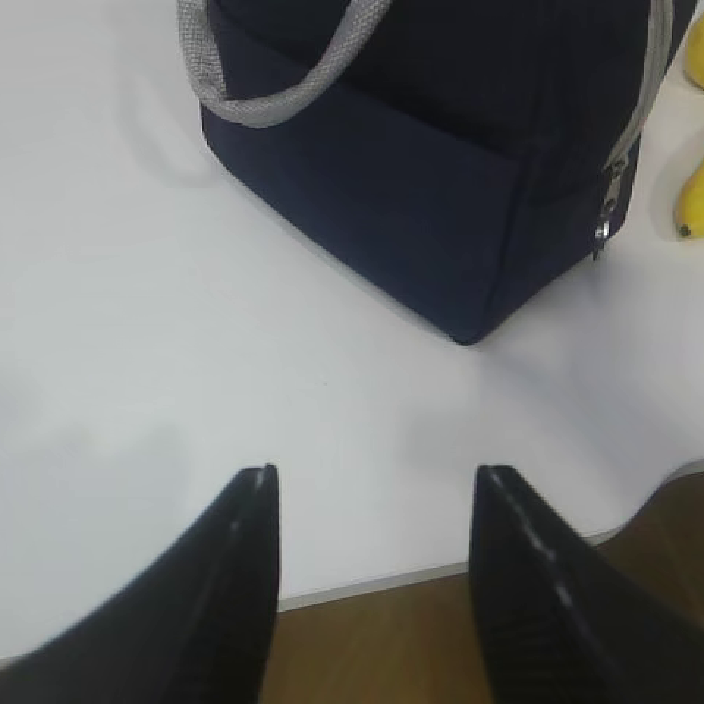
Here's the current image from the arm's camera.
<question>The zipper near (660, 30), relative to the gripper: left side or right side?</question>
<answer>Right</answer>
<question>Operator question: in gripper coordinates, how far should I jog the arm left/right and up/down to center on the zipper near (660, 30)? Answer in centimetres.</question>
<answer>11.7 centimetres right, 8.3 centimetres up</answer>
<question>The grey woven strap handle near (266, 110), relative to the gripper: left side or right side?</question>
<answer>Left</answer>
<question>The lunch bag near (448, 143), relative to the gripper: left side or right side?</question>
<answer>Right</answer>
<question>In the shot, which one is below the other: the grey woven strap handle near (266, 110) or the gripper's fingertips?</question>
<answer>The gripper's fingertips</answer>
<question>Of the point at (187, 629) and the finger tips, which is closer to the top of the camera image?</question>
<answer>The finger tips</answer>
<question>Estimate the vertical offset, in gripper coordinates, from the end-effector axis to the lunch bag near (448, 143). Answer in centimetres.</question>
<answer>3.9 centimetres up</answer>
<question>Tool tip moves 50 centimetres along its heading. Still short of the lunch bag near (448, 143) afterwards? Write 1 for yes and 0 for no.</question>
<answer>0</answer>
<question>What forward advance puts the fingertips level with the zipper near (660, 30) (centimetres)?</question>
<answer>22.0 centimetres</answer>
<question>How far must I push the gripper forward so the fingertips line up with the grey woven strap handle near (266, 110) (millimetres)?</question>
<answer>230 millimetres</answer>
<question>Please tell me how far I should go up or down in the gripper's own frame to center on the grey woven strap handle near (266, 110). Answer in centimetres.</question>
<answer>5.1 centimetres up</answer>
